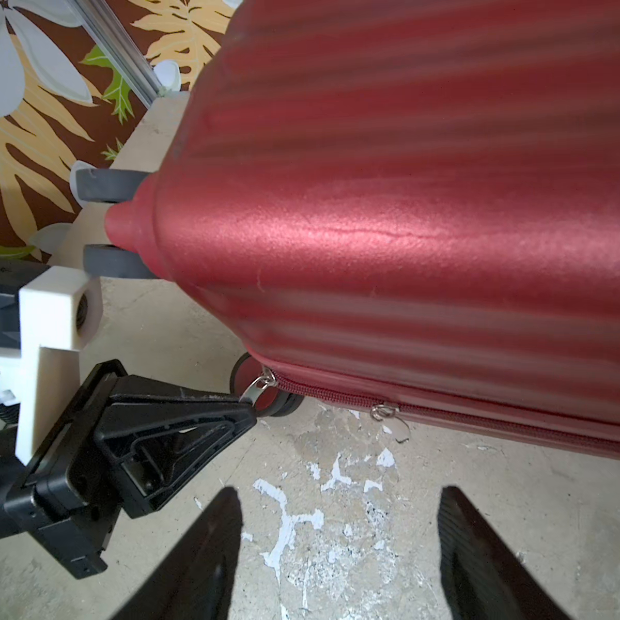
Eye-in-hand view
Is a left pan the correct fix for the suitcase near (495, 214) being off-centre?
no
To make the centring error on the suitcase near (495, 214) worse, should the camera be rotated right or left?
left
